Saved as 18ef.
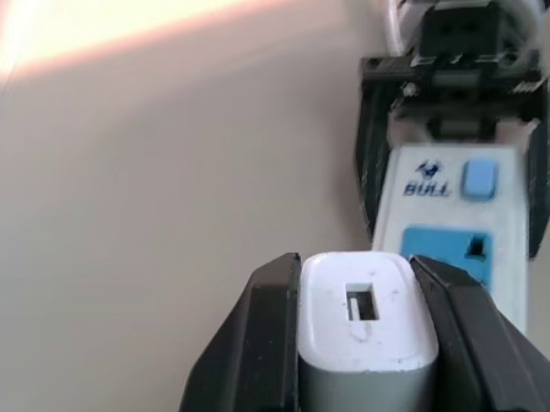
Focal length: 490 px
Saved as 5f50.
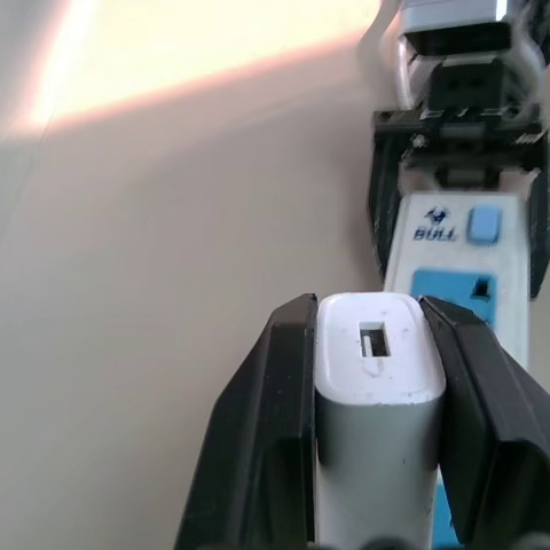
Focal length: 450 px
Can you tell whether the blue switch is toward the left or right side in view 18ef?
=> right
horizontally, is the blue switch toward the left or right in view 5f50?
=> right
